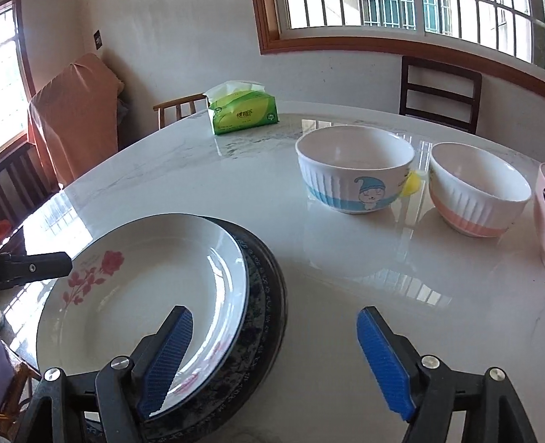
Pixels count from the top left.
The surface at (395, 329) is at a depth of 14 centimeters.
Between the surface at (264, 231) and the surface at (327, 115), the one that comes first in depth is the surface at (264, 231).
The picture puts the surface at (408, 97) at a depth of 87 centimeters.
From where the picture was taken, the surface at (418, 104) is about 86 centimeters away.
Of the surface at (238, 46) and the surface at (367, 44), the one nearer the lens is the surface at (367, 44).
